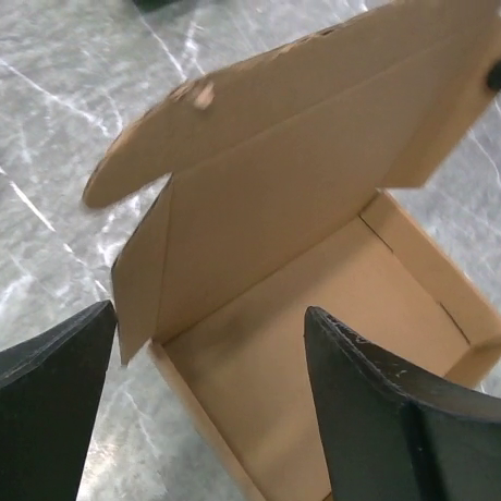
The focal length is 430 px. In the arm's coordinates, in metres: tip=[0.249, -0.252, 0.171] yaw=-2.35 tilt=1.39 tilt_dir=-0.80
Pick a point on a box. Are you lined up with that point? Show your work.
Box: at (270, 338)
Going straight down, the gripper lands at: (194, 394)
Offset right in the picture ~ 0.050 m
Offset up in the picture ~ 0.039 m
Picture right, in the arm's axes = (cos(yaw), sin(yaw)) = (cos(-2.35), sin(-2.35)) = (-0.703, -0.711)
Picture up, in the arm's axes = (-sin(yaw), cos(yaw)) = (0.711, -0.703)
Move = offset right * picture right + offset up * picture up = 0.050 * (-0.703, -0.711) + 0.039 * (0.711, -0.703) = (-0.007, -0.063) m
New position = tip + move = (0.249, -0.252) + (-0.007, -0.063) = (0.242, -0.315) m
Length of the move = sqrt((-0.007)**2 + (-0.063)**2) = 0.063 m
Lined up (within 0.02 m)? 0.063 >= 0.02, so no
